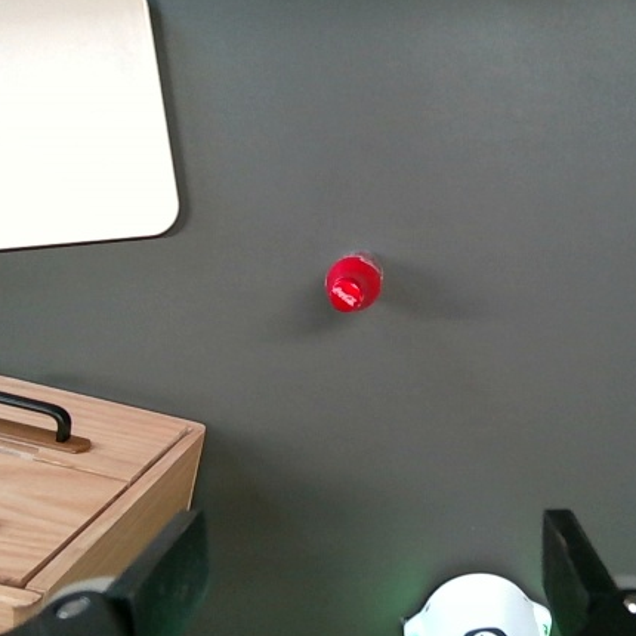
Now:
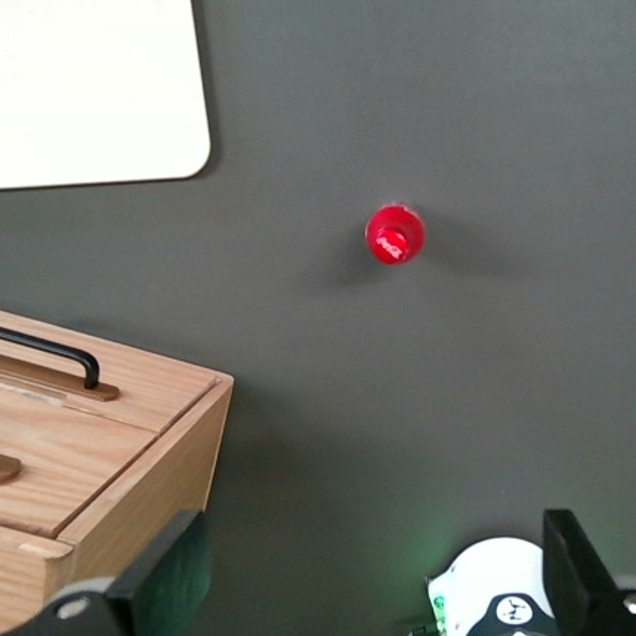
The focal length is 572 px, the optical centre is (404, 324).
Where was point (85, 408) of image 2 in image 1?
[56, 461]
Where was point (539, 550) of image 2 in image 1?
[510, 584]
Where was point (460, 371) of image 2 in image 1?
[425, 411]
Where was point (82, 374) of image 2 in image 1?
[53, 428]
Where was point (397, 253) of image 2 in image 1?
[352, 301]
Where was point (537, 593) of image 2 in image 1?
[509, 626]
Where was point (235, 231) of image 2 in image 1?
[204, 284]
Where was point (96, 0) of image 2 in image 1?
[70, 76]
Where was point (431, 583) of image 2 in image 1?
[406, 623]
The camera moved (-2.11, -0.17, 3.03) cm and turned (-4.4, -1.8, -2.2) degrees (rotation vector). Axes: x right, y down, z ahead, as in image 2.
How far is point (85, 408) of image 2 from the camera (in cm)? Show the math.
Same point in image 1: (56, 461)
Lens distortion: small
With the camera's turn undone = (56, 461) rotated by (4.4, 1.8, 2.2) degrees = (81, 401)
Parallax in y = 401 - 408 = -7 px, too small to triangulate
Depth by eye ~ 49.7 cm
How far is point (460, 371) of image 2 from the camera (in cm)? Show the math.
Same point in image 1: (425, 411)
Lens distortion: small
With the camera's turn undone = (425, 411) rotated by (4.4, 1.8, 2.2) degrees = (440, 368)
Parallax in x = 440 - 460 = -20 px
Pixels from centre = 440 - 404 = 36 px
Depth = (focal length * move right - pixels from centre * move ahead) / parallax = (572 * (-2.11) - 36 * 3.03) / (-20) = (-1206.92 - 109.08) / (-20) = -1316 / (-20) = 65.8 cm
